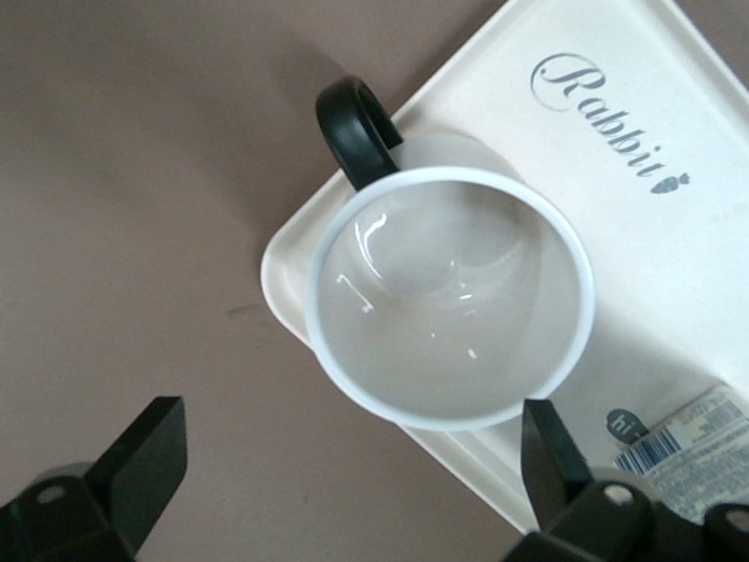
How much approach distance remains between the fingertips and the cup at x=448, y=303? 0.117 m
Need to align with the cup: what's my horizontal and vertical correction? right by 0.039 m, then up by 0.008 m
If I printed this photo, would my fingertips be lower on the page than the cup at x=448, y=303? yes
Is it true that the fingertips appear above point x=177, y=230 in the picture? no
